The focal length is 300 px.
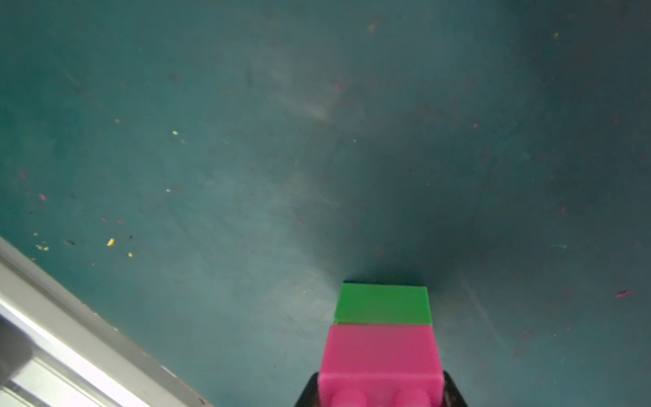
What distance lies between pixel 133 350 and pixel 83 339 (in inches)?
0.79

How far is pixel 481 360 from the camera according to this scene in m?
0.114

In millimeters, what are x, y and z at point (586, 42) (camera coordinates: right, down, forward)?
(74, -42, 78)

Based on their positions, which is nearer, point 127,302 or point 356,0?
point 356,0

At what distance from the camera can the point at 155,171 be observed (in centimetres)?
11.3

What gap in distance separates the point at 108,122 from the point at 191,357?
0.092 meters

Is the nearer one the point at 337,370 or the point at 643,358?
the point at 337,370

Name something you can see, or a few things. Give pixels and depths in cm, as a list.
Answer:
- teal mat (260, 141): 10.4 cm
- magenta brick (380, 403): 7.2 cm
- green brick (382, 304): 9.7 cm

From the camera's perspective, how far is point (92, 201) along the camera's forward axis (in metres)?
0.120

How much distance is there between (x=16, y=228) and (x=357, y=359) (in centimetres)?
13.7

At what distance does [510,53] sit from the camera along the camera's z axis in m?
0.083

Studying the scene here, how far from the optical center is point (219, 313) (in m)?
0.129

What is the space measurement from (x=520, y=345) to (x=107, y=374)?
0.181 meters

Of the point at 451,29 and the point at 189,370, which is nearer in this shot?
the point at 451,29

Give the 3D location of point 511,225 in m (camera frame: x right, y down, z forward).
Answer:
(0.064, 0.007, 0.096)

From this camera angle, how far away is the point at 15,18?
0.104 meters

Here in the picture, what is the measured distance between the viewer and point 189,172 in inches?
4.39

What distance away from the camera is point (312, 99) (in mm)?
97
